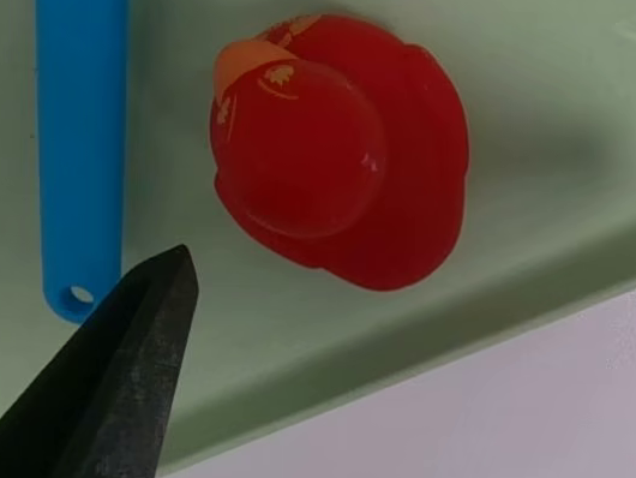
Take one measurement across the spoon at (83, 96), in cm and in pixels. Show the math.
Actual size ≈ 1.5 cm
Opposite edges: (35, 96), (126, 96)
Apparent size = 126 - 35 = 91 px
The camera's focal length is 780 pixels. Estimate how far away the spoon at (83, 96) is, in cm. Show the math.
Depth = focal length × actual size / apparent size = 780 × 1.5 / 91 = 12.9 cm
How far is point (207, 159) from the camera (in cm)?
15.4
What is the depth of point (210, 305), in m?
0.171
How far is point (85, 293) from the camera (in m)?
0.152
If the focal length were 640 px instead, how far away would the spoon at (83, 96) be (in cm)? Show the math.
Depth = focal length × actual size / apparent size = 640 × 1.5 / 91 = 10.5 cm
